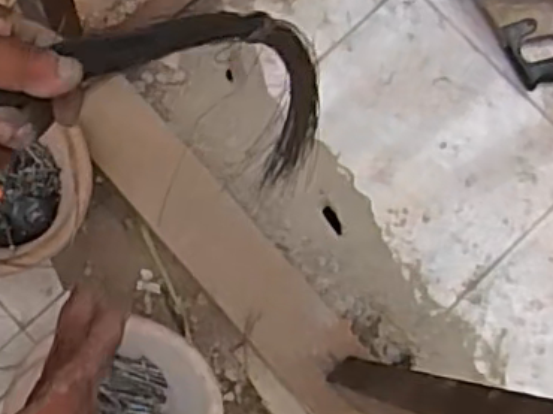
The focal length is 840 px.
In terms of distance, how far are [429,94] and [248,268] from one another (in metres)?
0.387

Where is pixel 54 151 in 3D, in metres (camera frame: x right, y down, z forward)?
(-0.296, -0.074, 1.095)

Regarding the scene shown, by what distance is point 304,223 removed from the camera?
1.269 meters

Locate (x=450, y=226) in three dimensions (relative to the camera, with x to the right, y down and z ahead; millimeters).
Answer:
(252, 27, 1298)

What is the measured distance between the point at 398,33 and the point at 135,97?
42.1 centimetres

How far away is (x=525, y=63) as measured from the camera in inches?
52.09

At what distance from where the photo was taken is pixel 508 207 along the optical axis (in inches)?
51.62

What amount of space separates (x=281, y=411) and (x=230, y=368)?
91 mm

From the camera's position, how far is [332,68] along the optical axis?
4.276 ft

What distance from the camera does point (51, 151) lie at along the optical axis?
1.097m

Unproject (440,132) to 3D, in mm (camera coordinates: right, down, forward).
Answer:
(241, -114, 1312)

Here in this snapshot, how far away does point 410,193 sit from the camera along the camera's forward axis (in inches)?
50.95

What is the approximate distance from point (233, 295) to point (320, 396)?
0.590 feet

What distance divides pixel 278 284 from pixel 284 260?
0.121 feet

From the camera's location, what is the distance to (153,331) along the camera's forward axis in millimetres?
1076

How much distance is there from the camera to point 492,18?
1.316 metres

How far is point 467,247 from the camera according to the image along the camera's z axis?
4.250 feet

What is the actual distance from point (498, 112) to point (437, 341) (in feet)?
1.163
